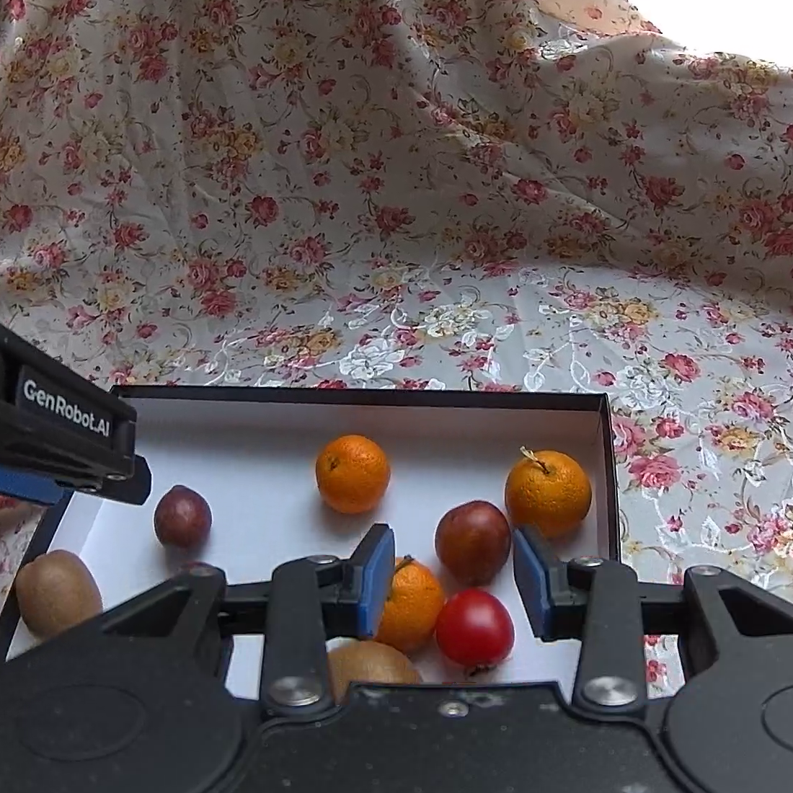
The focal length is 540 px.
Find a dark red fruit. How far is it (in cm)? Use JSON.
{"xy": [473, 542], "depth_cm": 24.2}
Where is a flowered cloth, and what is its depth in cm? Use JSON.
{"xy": [442, 220], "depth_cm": 44.8}
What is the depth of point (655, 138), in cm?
37.0
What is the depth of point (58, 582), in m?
0.223
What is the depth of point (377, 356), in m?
0.381
